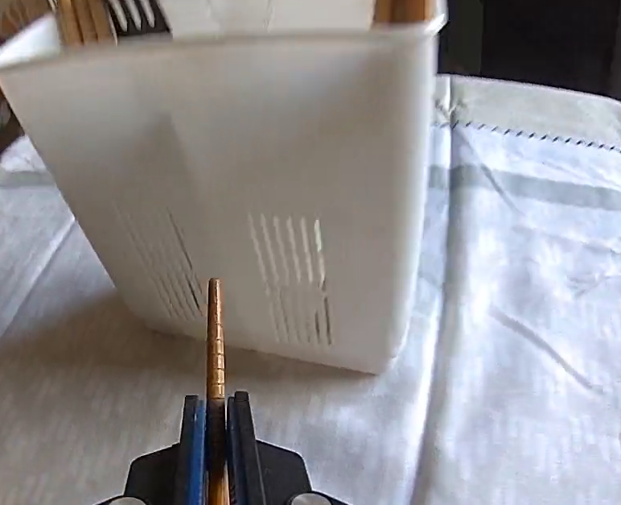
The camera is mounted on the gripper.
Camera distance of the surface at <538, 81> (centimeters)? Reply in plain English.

About 120.0 cm from the camera.

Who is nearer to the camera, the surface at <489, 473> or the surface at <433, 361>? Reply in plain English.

the surface at <489, 473>

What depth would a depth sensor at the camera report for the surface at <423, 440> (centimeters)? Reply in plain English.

It's roughly 18.9 cm from the lens.

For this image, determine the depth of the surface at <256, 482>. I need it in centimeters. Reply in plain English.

I'd estimate 8.1 cm.

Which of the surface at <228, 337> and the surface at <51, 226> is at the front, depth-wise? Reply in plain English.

the surface at <228, 337>

